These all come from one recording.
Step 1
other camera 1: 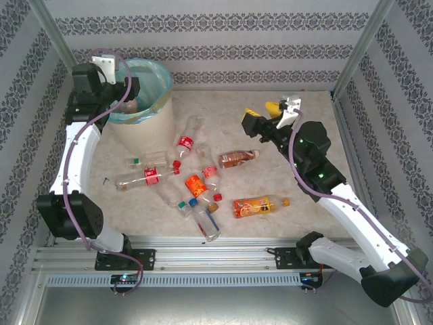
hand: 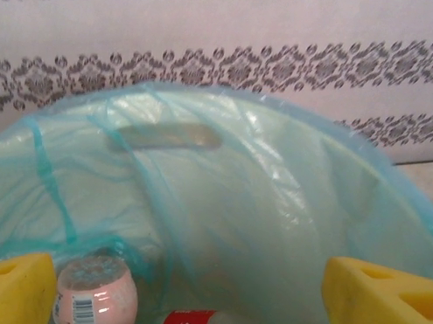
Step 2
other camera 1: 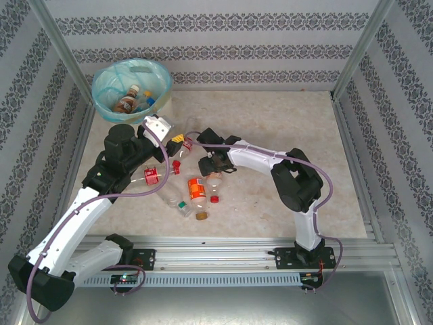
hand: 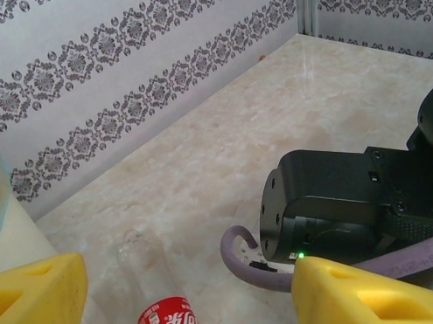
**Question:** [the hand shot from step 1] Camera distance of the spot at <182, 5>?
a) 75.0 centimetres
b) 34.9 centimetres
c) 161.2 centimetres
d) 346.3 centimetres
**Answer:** b

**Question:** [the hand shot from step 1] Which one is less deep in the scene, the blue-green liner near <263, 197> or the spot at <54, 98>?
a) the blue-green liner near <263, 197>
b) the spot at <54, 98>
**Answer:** a

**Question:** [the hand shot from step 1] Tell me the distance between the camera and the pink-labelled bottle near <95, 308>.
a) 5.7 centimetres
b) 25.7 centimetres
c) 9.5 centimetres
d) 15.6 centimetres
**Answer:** b

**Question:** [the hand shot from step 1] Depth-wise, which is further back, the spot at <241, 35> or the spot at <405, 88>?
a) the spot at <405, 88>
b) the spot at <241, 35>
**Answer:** a

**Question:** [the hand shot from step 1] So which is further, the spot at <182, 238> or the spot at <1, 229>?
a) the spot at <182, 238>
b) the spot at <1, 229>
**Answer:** a

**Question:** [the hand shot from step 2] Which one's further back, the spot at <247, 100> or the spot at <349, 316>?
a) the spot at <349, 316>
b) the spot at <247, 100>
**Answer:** b

